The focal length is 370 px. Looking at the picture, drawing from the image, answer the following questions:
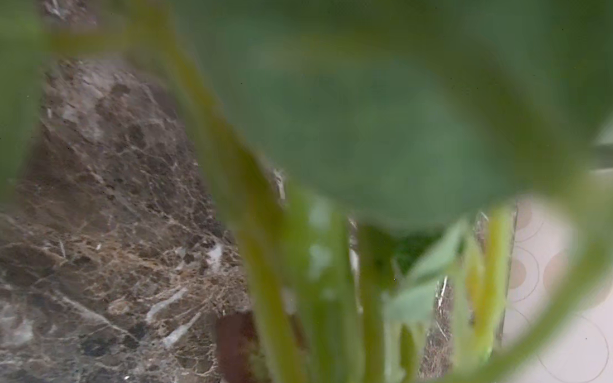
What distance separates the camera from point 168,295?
8.16 inches

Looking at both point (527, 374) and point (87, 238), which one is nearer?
point (87, 238)

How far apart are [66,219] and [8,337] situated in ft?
0.160

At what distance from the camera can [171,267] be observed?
210 mm

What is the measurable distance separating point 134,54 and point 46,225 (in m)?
0.086

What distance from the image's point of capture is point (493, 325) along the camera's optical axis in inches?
3.31

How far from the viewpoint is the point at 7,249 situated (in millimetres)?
168

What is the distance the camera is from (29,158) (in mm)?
177

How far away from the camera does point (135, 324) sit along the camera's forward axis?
7.69 inches

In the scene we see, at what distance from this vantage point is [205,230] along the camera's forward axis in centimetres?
22.5

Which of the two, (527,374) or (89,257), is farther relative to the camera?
(527,374)

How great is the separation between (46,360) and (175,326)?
0.054 metres

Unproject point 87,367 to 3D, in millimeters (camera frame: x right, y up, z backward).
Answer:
(-98, -76, -180)

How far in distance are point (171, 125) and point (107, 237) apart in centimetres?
6.3

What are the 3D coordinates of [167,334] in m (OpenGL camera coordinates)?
(-0.072, -0.072, -0.204)

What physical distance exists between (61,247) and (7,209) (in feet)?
0.073

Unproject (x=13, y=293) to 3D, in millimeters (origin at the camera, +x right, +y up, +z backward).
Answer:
(-116, -40, -168)

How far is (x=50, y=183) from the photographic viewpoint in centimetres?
18.0

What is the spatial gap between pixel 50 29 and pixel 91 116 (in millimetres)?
34

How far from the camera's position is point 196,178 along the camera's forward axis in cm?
22.4
